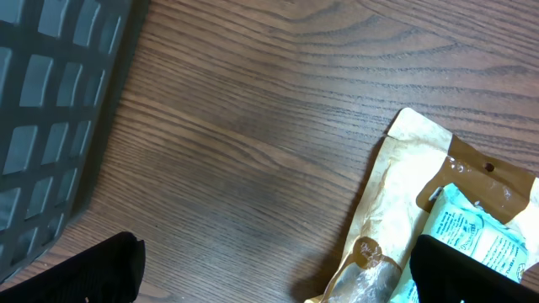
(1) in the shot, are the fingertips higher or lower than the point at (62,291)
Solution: higher
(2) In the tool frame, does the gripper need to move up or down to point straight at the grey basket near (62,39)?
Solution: up
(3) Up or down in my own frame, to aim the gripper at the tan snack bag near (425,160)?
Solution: down
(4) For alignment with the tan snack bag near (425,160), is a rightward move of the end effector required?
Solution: yes
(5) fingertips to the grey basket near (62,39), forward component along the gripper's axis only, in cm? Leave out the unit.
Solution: 8.3
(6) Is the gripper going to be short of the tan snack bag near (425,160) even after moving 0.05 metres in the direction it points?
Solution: yes
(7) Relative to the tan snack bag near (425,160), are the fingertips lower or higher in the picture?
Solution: lower
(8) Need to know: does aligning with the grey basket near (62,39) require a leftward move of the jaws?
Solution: yes
